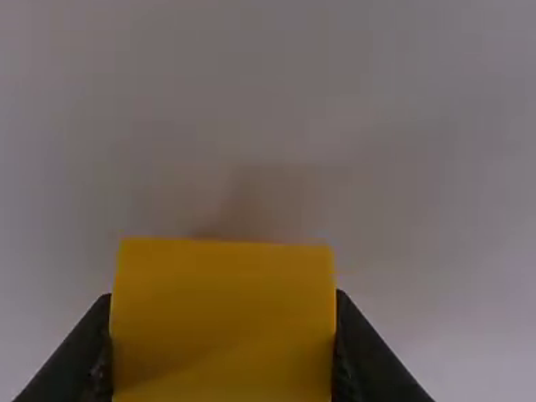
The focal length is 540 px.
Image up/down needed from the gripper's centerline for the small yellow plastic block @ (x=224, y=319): Up.
